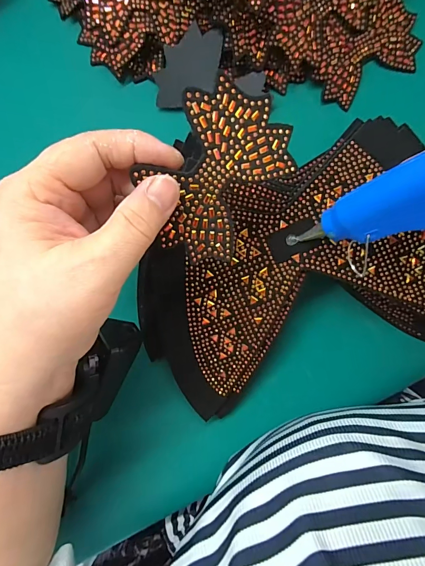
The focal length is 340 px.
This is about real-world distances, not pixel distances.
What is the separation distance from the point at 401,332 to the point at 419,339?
1.4 centimetres

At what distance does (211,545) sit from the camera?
0.179 metres

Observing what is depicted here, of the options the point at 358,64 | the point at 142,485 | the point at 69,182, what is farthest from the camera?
the point at 142,485

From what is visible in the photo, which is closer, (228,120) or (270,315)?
(228,120)

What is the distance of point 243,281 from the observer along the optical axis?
8.72 inches

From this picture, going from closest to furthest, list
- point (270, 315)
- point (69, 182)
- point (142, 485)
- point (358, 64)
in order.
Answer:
1. point (69, 182)
2. point (270, 315)
3. point (358, 64)
4. point (142, 485)

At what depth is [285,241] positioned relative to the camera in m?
0.218

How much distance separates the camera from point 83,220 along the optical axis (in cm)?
15.9

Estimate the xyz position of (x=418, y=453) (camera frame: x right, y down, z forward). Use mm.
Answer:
(107, 89, 175)

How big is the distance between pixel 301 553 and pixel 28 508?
0.142 m

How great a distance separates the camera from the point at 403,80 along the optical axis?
25.0cm

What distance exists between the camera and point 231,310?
225 mm

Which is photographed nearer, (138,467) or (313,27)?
(313,27)

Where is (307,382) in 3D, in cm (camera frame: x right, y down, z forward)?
(7.6, 8.0, 27.0)

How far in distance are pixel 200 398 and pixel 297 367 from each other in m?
0.082

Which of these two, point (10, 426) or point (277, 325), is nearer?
point (10, 426)

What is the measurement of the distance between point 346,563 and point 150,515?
189 mm

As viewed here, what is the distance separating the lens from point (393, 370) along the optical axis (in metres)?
0.266

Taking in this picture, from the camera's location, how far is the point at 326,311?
264mm

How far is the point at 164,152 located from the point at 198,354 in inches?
5.45

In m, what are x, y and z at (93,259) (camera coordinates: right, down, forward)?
(-0.047, -0.009, 0.132)

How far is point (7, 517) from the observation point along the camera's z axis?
17.1 cm

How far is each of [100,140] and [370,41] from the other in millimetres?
222
